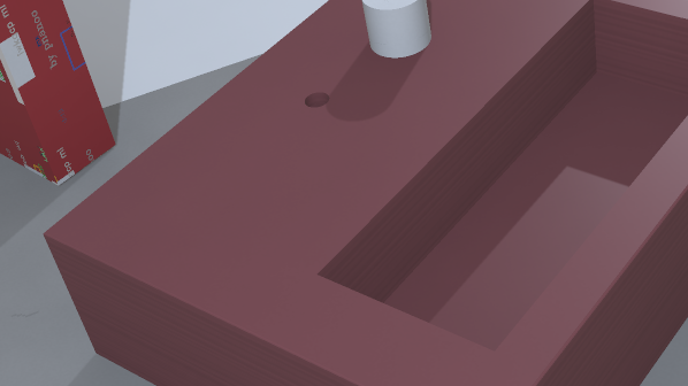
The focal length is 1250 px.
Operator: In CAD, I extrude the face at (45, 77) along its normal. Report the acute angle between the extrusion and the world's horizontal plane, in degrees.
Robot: Approx. 0°.
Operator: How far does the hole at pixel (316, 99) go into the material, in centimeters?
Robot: Approx. 0.4 centimeters.
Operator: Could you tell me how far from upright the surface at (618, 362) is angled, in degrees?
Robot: Approx. 0°.
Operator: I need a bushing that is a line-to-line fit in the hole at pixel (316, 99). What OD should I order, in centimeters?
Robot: Approx. 0.7 centimeters.
